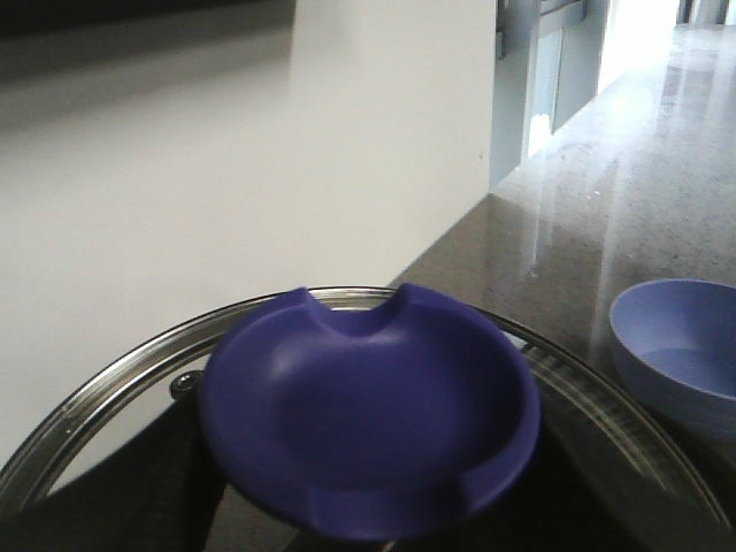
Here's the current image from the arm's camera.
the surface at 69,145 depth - 12 inches
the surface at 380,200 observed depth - 22 inches
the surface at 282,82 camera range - 16 inches
